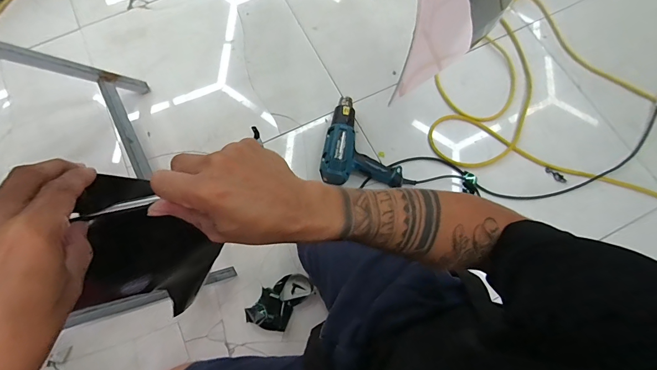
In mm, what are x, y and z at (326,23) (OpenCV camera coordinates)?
(-7, -479, 1028)

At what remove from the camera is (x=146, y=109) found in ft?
3.194

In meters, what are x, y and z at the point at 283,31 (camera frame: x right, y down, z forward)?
(-0.134, -0.459, 1.038)

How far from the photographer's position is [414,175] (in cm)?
89.2

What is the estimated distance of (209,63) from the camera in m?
1.013

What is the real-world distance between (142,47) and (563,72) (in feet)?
4.049

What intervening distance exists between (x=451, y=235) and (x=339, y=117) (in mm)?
609

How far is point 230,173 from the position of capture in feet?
0.792

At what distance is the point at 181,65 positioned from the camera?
101.6 centimetres

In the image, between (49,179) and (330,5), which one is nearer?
(49,179)

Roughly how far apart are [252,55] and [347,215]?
0.862 m

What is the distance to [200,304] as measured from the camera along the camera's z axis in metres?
0.800

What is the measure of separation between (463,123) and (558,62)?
36.2 cm

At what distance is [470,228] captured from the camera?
32.1cm

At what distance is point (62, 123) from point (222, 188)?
1.081 meters

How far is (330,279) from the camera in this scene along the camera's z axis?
2.052 feet

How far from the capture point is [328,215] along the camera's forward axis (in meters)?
0.276

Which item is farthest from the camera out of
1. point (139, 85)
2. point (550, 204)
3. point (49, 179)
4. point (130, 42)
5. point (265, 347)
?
point (130, 42)

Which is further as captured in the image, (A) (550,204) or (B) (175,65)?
(B) (175,65)

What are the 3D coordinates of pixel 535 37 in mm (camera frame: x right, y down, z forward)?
(613, -436, 1027)

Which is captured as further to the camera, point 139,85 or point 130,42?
point 130,42

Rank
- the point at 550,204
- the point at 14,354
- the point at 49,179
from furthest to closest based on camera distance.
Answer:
the point at 550,204 → the point at 49,179 → the point at 14,354

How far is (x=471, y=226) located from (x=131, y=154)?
0.766 metres
